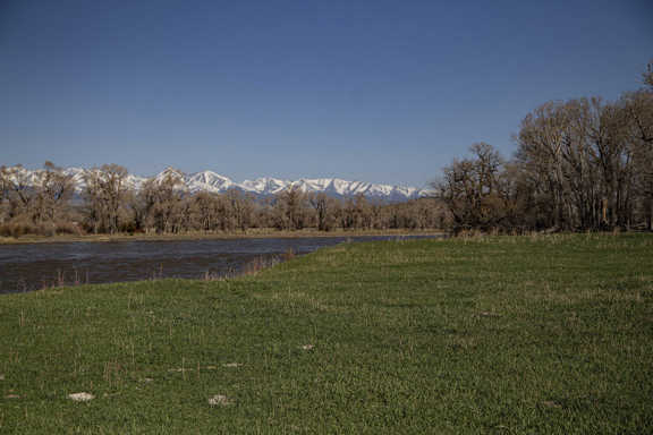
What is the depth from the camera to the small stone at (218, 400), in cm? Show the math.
Edge pixels: (207, 400), (232, 400)
Real size across the line of sight ≈ 38.0 cm
Apparent size = 232 − 207 = 25 px
Focal length ≈ 420 px
Distance from the camera = focal length × real size / apparent size = 420 × 38.0 / 25 = 638.4 cm
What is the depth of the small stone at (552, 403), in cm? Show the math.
Edge pixels: (542, 402), (562, 406)
Real size across the line of sight ≈ 28.2 cm
Apparent size = √((562 − 542)² + (406 − 402)²) = 20 px
Distance from the camera = focal length × real size / apparent size = 420 × 28.2 / 20 = 592.2 cm
